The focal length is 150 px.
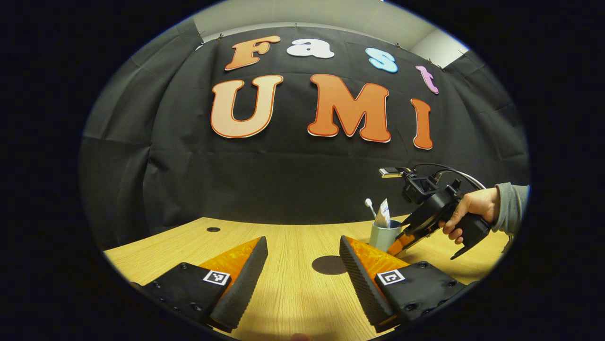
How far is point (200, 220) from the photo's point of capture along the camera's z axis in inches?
21.31

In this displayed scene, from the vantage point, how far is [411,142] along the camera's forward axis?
59.2 centimetres

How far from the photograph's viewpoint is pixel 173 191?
48.4cm

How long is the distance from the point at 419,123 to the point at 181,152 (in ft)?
3.79

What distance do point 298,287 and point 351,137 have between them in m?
0.60

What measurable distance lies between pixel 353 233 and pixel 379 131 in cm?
50.3

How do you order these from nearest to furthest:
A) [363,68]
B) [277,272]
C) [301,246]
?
1. [277,272]
2. [301,246]
3. [363,68]

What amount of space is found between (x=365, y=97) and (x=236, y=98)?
55.8 cm

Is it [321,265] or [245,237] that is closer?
[321,265]

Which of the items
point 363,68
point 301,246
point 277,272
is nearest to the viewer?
point 277,272

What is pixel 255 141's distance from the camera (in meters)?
0.55

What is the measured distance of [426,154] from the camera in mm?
604

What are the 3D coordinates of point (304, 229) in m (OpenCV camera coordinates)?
(0.009, 0.265, 0.598)

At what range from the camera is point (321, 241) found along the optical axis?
19.24 inches

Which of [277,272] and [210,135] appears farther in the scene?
[210,135]

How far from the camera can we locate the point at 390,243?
0.980ft

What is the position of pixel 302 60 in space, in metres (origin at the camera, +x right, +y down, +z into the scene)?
(0.001, -0.599, 0.515)

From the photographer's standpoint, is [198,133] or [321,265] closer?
[321,265]

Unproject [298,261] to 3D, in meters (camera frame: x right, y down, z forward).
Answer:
(-0.012, 0.270, 0.351)

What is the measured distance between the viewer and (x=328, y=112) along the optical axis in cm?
55.0

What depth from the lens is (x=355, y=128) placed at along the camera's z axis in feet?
1.86

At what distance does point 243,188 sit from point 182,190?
0.30m

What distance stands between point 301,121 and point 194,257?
63.4 cm
